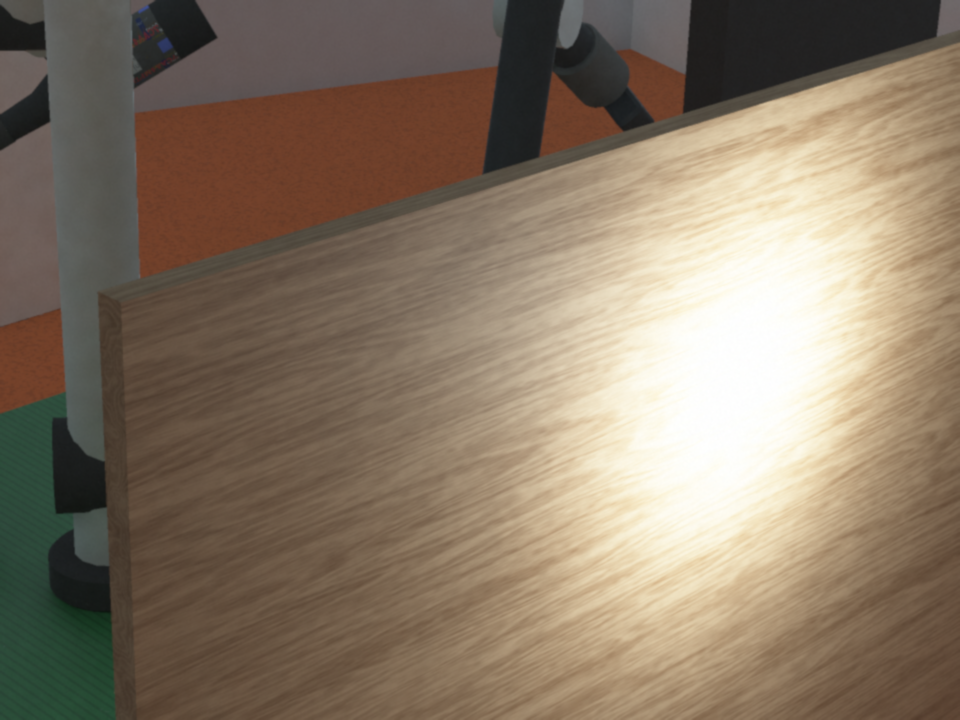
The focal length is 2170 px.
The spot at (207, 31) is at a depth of 2.04 metres.
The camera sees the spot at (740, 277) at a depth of 1.51 metres.
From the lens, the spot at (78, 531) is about 1.87 metres away.
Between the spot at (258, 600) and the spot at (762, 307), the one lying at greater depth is the spot at (762, 307).
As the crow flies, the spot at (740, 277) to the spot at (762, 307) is 0.04 metres.
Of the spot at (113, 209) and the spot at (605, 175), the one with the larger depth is the spot at (113, 209).
